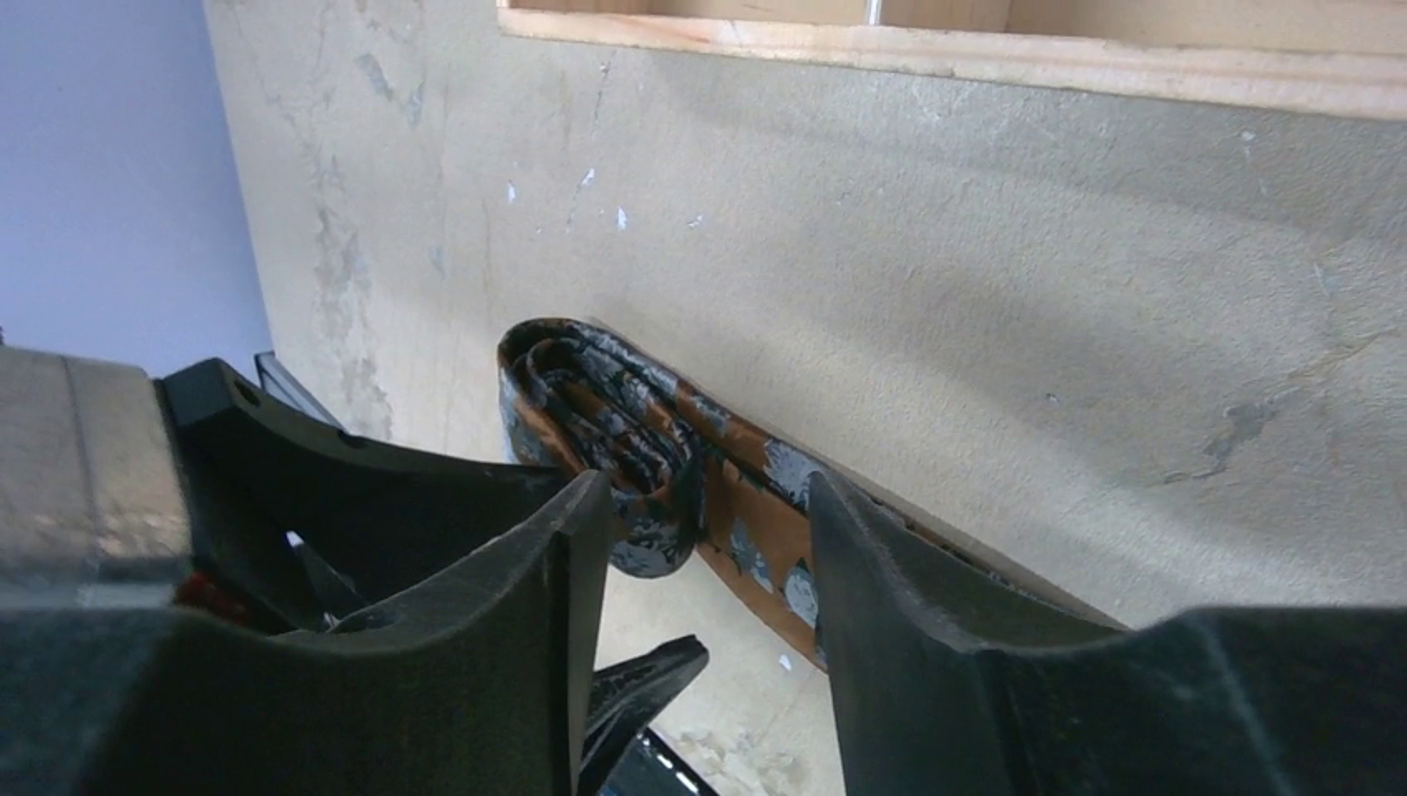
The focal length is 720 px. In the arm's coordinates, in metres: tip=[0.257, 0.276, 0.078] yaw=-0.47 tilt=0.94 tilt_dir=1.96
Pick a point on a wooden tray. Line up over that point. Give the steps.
Wooden tray: at (1306, 57)
Going straight down, the gripper lands at: (888, 409)
Offset right in the picture ≈ 0.081 m
Offset up in the picture ≈ 0.075 m
Picture right, in the arm's axes = (cos(yaw), sin(yaw)) = (cos(-0.47), sin(-0.47)) = (0.892, -0.453)
Picture up, in the arm's axes = (-sin(yaw), cos(yaw)) = (0.453, 0.892)
Move = offset right · picture right + offset up · picture up = 0.081 · (0.892, -0.453) + 0.075 · (0.453, 0.892) = (0.106, 0.030) m
New position = tip + move = (0.257, 0.276) + (0.106, 0.030) = (0.363, 0.306) m
Length of the move = √(0.106² + 0.030²) = 0.110 m
Lined up to begin with (within 0.02 m)? 0.110 ≥ 0.02, so no
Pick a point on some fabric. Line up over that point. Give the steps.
Fabric: at (603, 413)
Going straight down, the gripper lands at: (888, 409)
Offset right in the picture ≈ -0.099 m
Offset up in the picture ≈ -0.021 m
Picture right, in the arm's axes = (cos(yaw), sin(yaw)) = (cos(-0.47), sin(-0.47)) = (0.892, -0.453)
Picture up, in the arm's axes = (-sin(yaw), cos(yaw)) = (0.453, 0.892)
Move = offset right · picture right + offset up · picture up = -0.099 · (0.892, -0.453) + (-0.021) · (0.453, 0.892) = (-0.098, 0.026) m
New position = tip + move = (0.257, 0.276) + (-0.098, 0.026) = (0.159, 0.302) m
Length of the move = √((-0.098)² + 0.026²) = 0.101 m
Lined up to begin with (within 0.02 m)? 0.101 ≥ 0.02, so no
